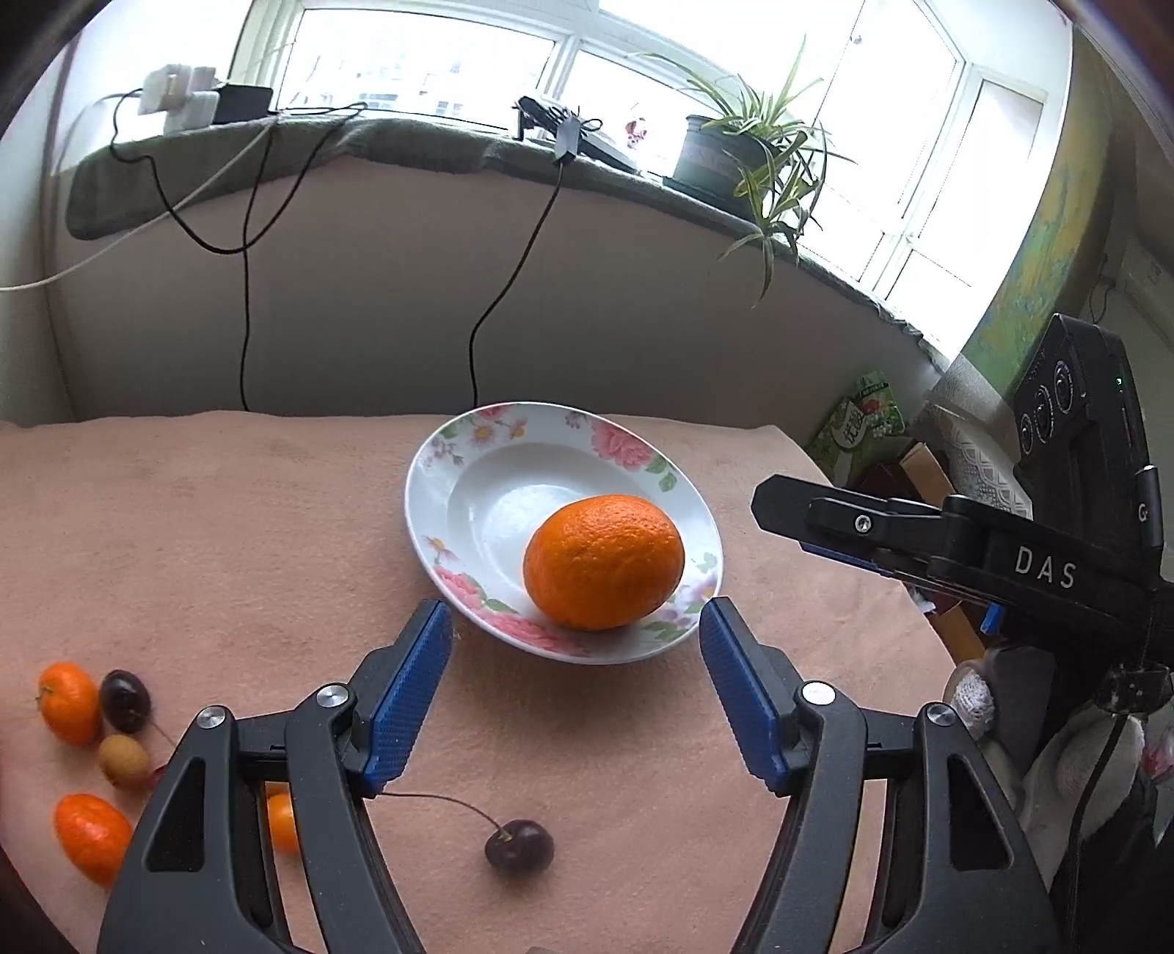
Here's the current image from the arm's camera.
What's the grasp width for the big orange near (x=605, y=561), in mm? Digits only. 69
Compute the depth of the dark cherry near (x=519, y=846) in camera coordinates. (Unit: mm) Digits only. 122
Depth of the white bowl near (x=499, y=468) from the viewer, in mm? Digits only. 273
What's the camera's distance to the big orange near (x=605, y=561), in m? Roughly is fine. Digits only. 0.17
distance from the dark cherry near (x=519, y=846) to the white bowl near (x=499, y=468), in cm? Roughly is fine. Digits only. 21
